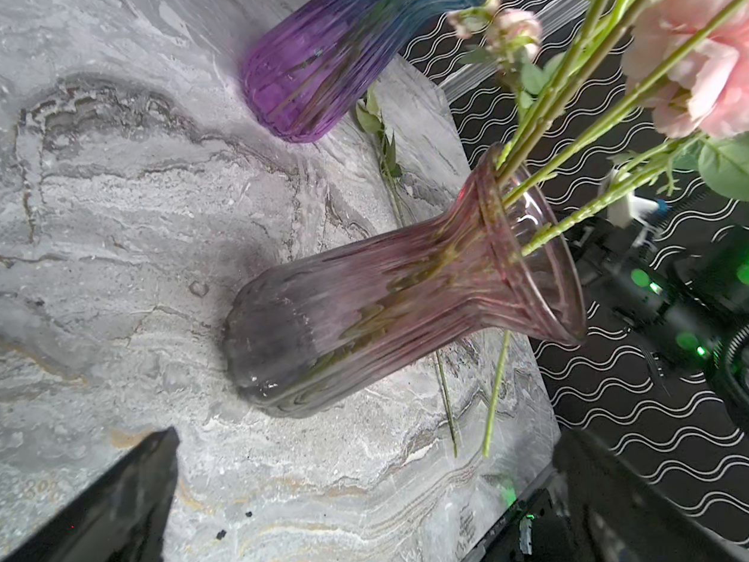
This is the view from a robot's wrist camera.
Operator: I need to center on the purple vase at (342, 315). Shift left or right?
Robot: Left.
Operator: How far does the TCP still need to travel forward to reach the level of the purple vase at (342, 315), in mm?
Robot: 118 millimetres.
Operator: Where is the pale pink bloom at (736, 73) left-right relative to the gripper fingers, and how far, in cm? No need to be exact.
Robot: Right by 15 centimetres.
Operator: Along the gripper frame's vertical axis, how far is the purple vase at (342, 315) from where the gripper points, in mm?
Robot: Down by 56 millimetres.
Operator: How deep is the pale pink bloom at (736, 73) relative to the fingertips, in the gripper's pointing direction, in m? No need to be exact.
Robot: 0.11 metres.
